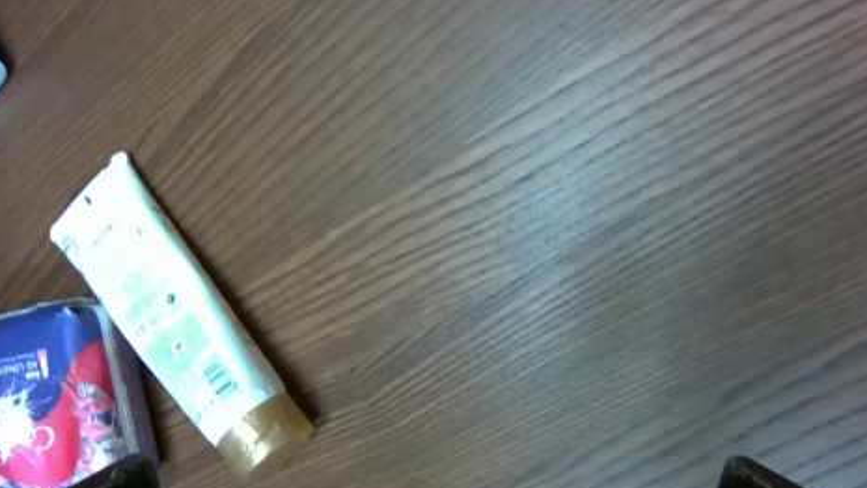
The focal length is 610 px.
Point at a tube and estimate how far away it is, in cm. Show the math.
Pixel: (114, 233)
Edge pixels: (84, 190), (273, 466)
Apparent size = sqrt((273 - 84)^2 + (466 - 190)^2) = 335 px
Real size ≈ 21.1 cm
Depth = focal length * real size / apparent size = 610 * 21.1 / 335 = 38.4 cm
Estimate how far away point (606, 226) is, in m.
0.290
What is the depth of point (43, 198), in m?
0.410
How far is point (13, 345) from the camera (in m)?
0.353
